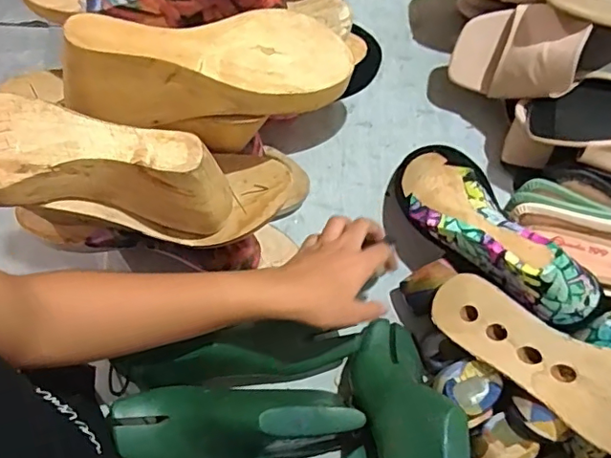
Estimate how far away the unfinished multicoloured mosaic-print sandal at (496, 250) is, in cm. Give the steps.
Endpoints: (405, 157), (582, 326)
Actual size ~ 23.3 cm
Size in pixels = sqrt((582 - 405)**2 + (326 - 157)**2) = 245 px
Focal length ~ 530 px
Depth = focal length * actual size / size in pixels = 530 * 23.3 / 245 = 50.4 cm
